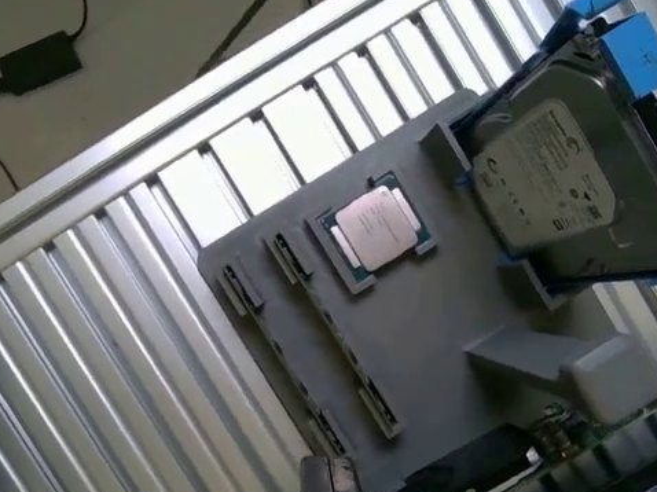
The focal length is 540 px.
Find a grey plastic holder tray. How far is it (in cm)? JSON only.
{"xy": [363, 359], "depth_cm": 34.9}
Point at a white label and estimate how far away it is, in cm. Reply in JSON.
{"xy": [543, 187], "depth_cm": 26.7}
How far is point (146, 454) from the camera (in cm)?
36.1
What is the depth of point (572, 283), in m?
0.298
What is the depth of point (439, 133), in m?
0.311
